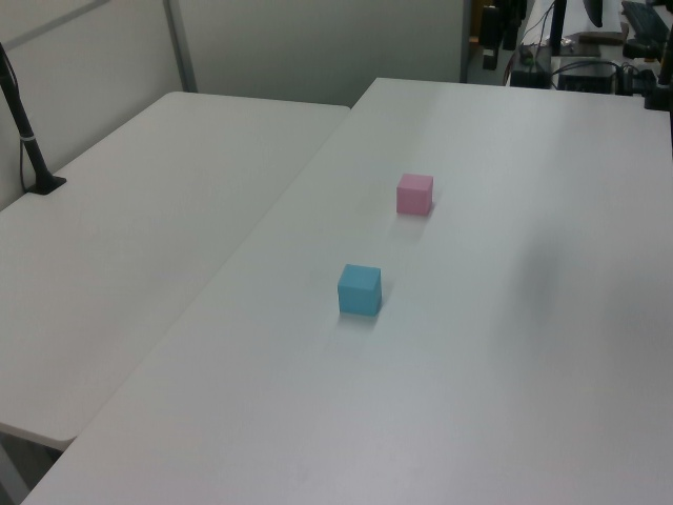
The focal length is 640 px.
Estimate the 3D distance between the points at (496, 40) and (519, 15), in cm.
8.1
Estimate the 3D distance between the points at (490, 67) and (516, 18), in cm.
9.9
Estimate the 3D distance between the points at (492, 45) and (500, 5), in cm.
6.2
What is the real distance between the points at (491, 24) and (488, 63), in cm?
7.0
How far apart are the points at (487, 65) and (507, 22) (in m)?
0.07
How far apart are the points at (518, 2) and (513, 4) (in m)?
0.009
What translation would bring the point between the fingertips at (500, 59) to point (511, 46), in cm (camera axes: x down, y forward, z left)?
-2.8, 2.2, -2.6
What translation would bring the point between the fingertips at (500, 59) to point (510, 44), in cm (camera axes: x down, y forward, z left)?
-3.2, 2.1, -2.3
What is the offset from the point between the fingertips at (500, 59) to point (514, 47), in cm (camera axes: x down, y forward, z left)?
-2.6, 2.1, -3.0
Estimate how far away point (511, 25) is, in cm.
107.8
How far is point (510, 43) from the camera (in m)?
1.09
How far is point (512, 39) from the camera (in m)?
1.09
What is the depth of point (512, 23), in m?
1.07
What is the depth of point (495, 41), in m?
0.99
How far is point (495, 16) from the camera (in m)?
0.97
